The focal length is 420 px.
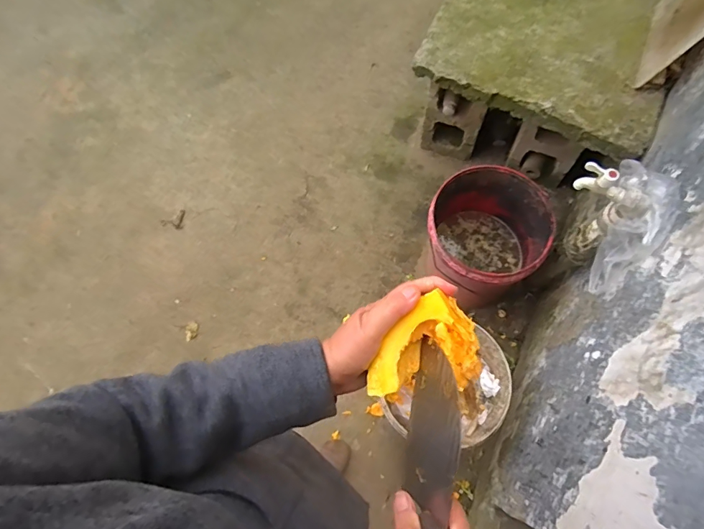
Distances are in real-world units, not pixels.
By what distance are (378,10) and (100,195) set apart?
1287 mm

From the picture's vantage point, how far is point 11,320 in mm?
1492

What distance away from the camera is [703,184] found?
71.0cm

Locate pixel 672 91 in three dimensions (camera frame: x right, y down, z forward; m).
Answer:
(0.772, -0.417, 1.010)

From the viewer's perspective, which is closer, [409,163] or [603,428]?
[603,428]

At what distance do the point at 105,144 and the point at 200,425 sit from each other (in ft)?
5.083

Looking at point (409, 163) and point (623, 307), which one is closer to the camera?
point (623, 307)

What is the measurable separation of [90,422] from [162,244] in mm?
1275

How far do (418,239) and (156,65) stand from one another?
120.6 centimetres

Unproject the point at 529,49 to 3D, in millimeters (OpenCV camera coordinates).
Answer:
(451, -545, 1061)

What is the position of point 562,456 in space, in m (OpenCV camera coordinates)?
(0.391, 0.355, 0.775)

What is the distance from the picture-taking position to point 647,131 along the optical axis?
39.08 inches

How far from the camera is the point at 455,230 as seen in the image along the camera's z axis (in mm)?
1259

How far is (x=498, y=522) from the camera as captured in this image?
3.327ft

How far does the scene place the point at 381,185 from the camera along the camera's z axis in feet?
4.812

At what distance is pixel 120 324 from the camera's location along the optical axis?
1.335 m

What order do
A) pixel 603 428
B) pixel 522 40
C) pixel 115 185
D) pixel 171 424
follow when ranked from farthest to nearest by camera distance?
pixel 115 185 > pixel 522 40 > pixel 603 428 > pixel 171 424

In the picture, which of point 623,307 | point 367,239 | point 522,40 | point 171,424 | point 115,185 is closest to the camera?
point 171,424

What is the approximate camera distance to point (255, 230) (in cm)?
144.5

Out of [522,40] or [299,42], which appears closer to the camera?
[522,40]

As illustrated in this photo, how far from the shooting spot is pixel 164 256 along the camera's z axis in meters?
1.460

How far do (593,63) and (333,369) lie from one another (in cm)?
110.4

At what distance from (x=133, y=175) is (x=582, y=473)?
1.625 meters
